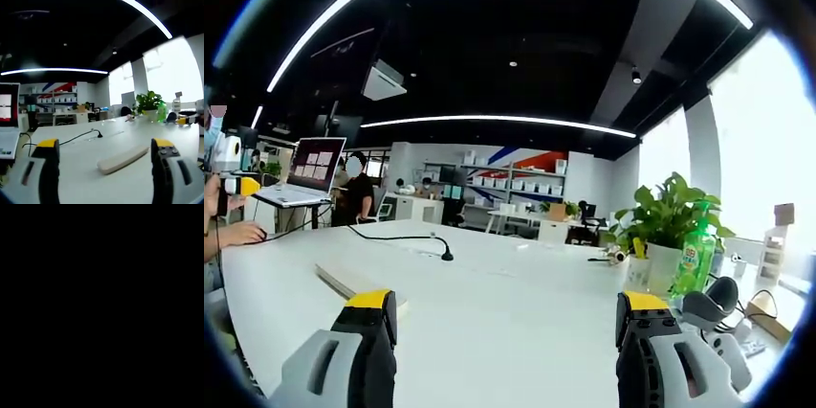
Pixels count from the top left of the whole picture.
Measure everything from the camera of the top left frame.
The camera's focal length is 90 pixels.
When you look at this photo, can you tell me which of the two, the long pale cutlery case seen at (122, 159) or point (123, 176), is positioned farther away from the camera that took it? The long pale cutlery case seen at (122, 159)
Which is the far one, the potted plant seen at (149, 104) or the green bottle seen at (162, 111)? The potted plant
I'm wondering how far the long pale cutlery case seen at (122, 159) is from the green bottle seen at (162, 111). 2.5 feet
Estimate the distance from the camera to point (66, 112). 9.5 feet
Hey, which is nearer the camera, point (70, 121) or point (67, 46)? Point (67, 46)
camera to point (33, 112) distance pls 10.0 feet
what is distance of point (122, 71) to the camera 12.6 feet
